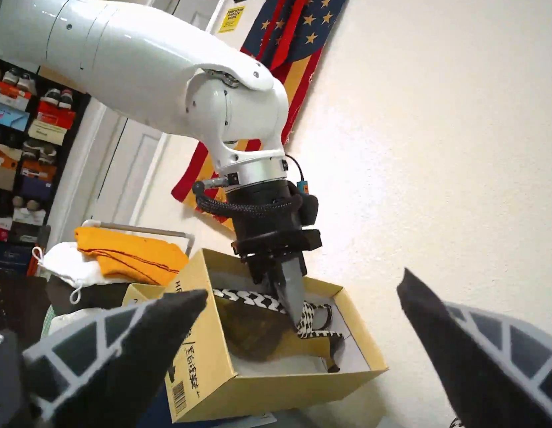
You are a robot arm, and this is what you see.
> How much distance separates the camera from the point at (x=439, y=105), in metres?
0.554 m or so.
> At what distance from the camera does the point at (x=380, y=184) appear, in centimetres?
59.8 cm from the camera.
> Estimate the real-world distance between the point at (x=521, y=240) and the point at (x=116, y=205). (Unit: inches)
roughly 77.1 in
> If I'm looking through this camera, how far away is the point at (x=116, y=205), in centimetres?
189.2 cm from the camera.
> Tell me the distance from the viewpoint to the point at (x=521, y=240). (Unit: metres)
It's roughly 0.427 m from the lens.
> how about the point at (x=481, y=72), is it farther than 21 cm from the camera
yep
